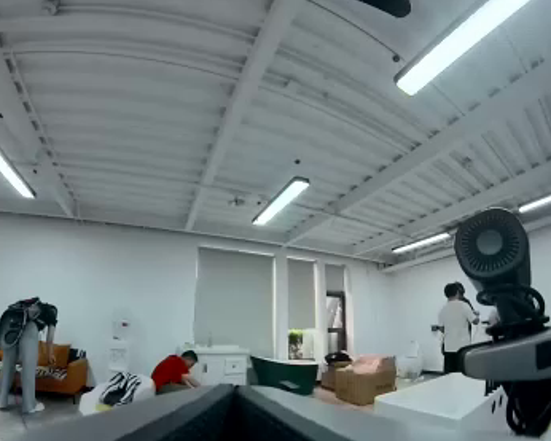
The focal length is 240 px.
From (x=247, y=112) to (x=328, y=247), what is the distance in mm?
3536

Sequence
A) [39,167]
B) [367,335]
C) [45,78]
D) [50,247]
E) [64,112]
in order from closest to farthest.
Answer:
[45,78] < [64,112] < [39,167] < [50,247] < [367,335]

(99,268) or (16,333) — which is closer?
(16,333)

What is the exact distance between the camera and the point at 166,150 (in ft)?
7.693

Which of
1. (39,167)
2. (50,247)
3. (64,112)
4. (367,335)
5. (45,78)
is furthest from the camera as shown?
(367,335)

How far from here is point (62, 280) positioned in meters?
2.668

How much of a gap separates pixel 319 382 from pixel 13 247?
5738mm

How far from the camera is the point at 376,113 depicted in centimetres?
210.1

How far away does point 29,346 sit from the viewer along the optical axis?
1425mm

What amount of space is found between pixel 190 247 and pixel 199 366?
1.944 m

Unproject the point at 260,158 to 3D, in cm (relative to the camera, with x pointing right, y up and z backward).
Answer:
(-15.1, 66.7, -259.9)

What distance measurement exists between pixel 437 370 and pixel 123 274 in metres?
6.452

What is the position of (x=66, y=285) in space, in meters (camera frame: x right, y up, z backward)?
(-3.110, -0.855, -2.665)

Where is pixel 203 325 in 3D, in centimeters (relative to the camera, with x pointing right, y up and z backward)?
(-112.3, -164.8, -341.0)

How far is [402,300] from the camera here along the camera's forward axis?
545.8 centimetres

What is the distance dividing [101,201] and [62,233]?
2.952 feet

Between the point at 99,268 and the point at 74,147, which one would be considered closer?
the point at 74,147

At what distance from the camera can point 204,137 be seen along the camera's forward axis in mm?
2271

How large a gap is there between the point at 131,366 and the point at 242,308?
2.045 metres

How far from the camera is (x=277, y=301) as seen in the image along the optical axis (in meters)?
4.193

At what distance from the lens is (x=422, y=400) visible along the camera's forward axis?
4.621ft

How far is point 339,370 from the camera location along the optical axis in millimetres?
3203

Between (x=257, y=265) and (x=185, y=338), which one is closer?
(x=185, y=338)
